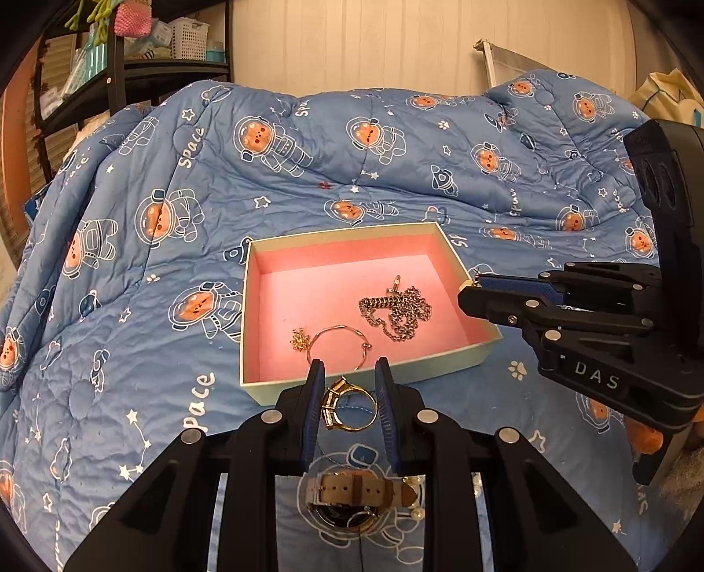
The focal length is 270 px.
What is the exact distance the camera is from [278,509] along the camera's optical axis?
0.439ft

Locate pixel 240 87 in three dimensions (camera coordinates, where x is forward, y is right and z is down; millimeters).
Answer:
(332, -192, -361)

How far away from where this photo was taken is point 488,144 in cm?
44.8

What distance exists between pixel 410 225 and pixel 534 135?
56.2 centimetres

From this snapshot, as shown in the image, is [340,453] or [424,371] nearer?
[340,453]

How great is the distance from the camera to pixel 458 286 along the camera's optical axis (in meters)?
0.251

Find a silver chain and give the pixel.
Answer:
[398, 310]

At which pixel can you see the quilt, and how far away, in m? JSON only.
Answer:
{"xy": [131, 352], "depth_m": 0.211}

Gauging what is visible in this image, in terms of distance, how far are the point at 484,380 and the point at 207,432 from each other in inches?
9.24

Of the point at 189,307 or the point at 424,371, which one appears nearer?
the point at 424,371

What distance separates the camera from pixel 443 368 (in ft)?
0.659

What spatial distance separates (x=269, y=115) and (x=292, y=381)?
41.1cm

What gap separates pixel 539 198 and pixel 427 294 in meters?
0.373

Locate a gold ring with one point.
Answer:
(347, 403)

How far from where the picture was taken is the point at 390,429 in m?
0.078

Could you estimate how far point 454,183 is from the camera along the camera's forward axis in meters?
0.429

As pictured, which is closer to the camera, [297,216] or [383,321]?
[383,321]

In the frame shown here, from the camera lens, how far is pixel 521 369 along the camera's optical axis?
213mm

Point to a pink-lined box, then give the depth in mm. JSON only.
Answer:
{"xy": [479, 347], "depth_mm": 187}

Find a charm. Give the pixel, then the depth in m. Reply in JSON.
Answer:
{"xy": [300, 339], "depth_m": 0.239}

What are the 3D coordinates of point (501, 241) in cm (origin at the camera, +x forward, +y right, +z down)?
(34.8, 22.1, -8.1)

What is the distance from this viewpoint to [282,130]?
362 mm

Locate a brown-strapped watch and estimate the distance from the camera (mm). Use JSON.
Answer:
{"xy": [356, 497], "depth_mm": 108}
